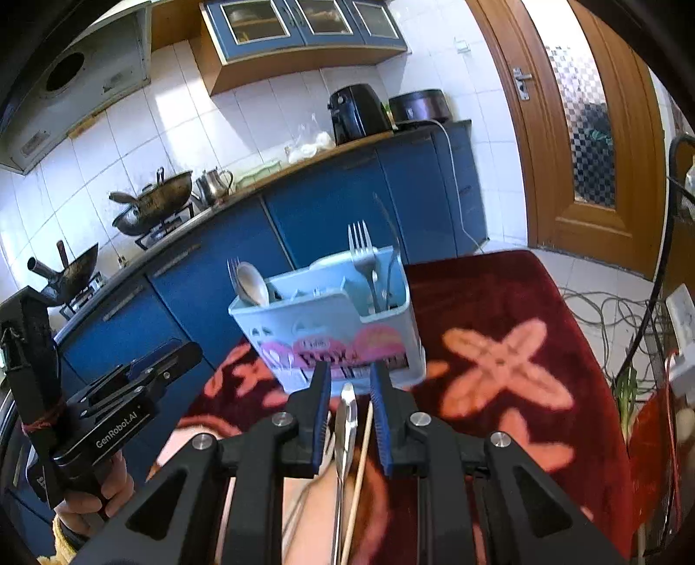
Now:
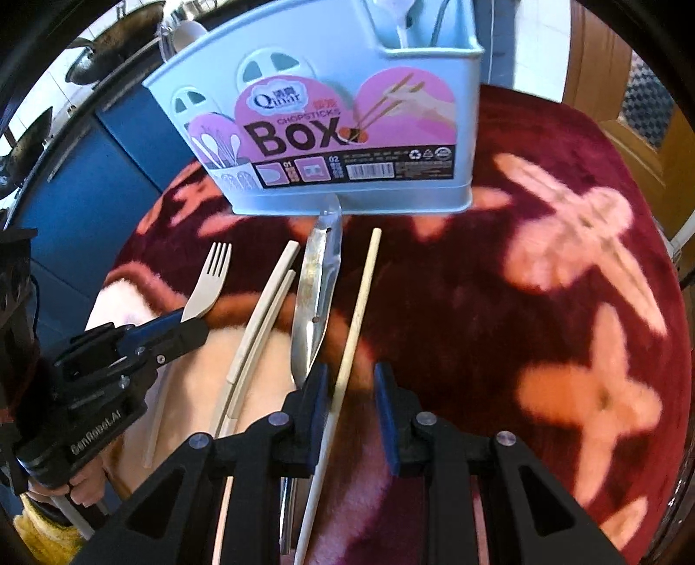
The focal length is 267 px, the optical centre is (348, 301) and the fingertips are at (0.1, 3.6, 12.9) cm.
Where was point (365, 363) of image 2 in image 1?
[371, 468]
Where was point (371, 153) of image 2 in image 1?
[364, 363]
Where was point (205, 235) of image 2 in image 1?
[269, 407]
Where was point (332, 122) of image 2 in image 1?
[342, 353]
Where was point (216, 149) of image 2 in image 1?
[278, 359]
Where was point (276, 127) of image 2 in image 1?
[315, 354]
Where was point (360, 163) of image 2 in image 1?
[359, 368]
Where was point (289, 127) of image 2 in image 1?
[321, 355]
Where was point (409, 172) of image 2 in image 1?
[385, 368]
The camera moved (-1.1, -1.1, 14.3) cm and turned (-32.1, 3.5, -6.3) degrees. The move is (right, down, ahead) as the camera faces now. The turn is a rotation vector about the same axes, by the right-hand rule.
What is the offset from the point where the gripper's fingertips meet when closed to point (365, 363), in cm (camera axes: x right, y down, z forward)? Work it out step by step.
Match in image 1: (371, 468)
Lens distortion: too large to triangulate
Estimated depth ≈ 12.1 cm
Right of the camera = (x - centre x) × depth / focal length = (365 - 348) × 12.1 / 267 = 0.8 cm
Down from the camera = (y - centre y) × depth / focal length = (363 - 301) × 12.1 / 267 = 2.8 cm
From the fingertips = (right, down, depth) - fingertips = (0.8, 2.8, 12.1) - (0.1, 3.6, 12.9) = (0.7, -0.8, -0.8) cm
Between the fingers? yes
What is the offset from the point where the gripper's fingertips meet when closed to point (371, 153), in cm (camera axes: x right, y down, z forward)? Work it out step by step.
Match in image 1: (364, 363)
Lens distortion: too large to triangulate
Estimated depth ≈ 12.6 cm
Right of the camera ≈ 1.2 cm
Down from the camera ≈ -7.9 cm
From the fingertips = (right, down, depth) - fingertips = (1.2, -7.9, 12.6) - (0.1, 3.6, 12.9) = (1.1, -11.5, -0.3) cm
Between the fingers? no
